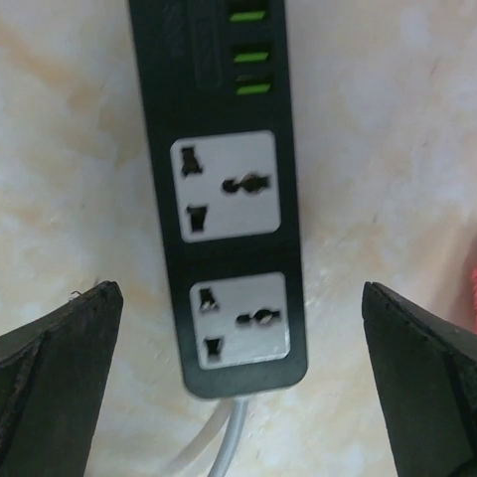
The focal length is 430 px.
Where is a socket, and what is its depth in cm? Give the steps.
Pixel: (226, 163)
Opposite edges: (221, 135), (232, 237)
Apparent span = √((232 - 221)² + (237 - 135)²) = 103 px
True span ≈ 3.4 cm
Distance = focal length · true span / apparent span = 430 · 3.4 / 103 = 14.2 cm
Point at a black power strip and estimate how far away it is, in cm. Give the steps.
Pixel: (208, 42)
Opposite edges: (157, 201), (296, 183)
Apparent span = √((296 - 157)² + (201 - 183)²) = 140 px
True span ≈ 4.7 cm
Distance = focal length · true span / apparent span = 430 · 4.7 / 140 = 14.4 cm
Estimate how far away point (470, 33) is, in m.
0.17
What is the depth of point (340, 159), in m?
0.18
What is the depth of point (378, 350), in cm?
13.0
